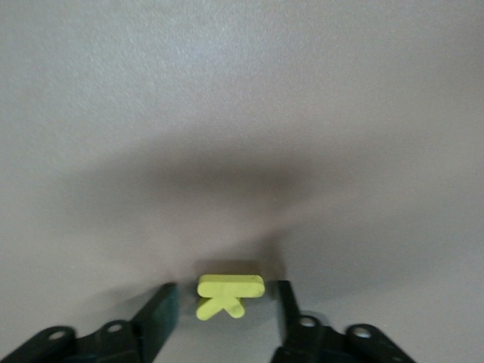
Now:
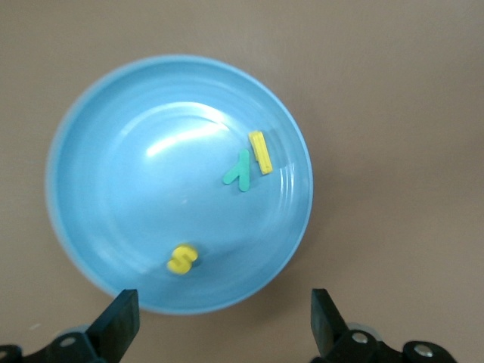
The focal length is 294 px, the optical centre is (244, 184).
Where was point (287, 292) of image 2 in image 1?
out of view
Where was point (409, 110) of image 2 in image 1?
out of view
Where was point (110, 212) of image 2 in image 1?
out of view
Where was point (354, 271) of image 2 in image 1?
out of view
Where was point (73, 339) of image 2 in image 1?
on the gripper
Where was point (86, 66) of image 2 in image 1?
out of view
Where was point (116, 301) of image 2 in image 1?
on the gripper
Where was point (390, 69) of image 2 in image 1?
out of view
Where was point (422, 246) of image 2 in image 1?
[99, 255]
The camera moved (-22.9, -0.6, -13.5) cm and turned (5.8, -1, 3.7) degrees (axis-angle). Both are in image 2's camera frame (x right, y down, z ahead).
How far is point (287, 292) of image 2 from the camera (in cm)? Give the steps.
Match in image 1: out of view, so can't triangulate
Estimated depth ≈ 26.3 cm
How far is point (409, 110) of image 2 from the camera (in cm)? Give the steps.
Match in image 1: out of view, so can't triangulate
Estimated depth ≈ 25.5 cm
